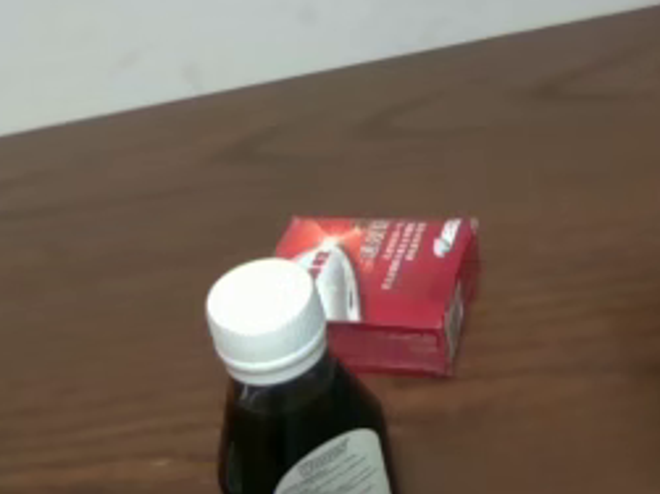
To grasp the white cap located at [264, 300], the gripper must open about 29 mm.
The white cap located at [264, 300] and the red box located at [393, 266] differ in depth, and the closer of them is the white cap.
